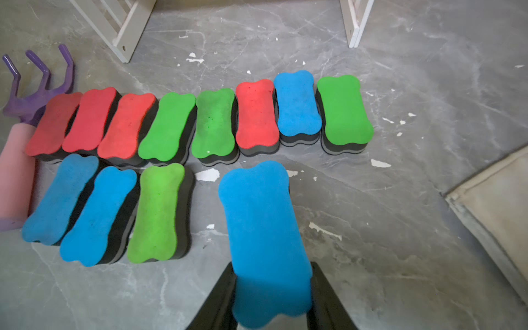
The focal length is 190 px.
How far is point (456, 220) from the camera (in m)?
0.145
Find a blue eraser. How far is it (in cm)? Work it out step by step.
Position in the image: (272, 268)
Endpoints: (230, 248), (301, 239)
Span in the image = sqrt((301 - 230)^2 + (248 - 239)^2) = 72 px
Real span: about 3.3 cm
Distance = focal length * real span / span in the image = 190 * 3.3 / 72 = 8.7 cm
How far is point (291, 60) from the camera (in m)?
0.216
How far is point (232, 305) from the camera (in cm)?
7.9
